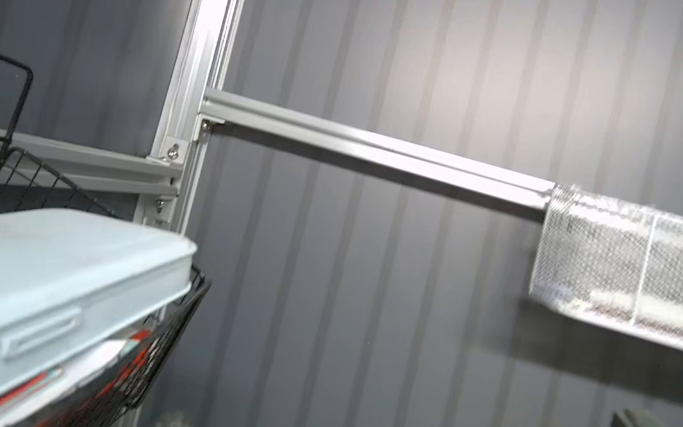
In the real scene, pixel [498, 352] and pixel [415, 349] are separated by 99mm, point to point.
Out of pixel [38, 299] and pixel [415, 349], closest to the camera is pixel [38, 299].
As the crow flies, pixel [603, 103] to pixel [218, 79] is 462mm.
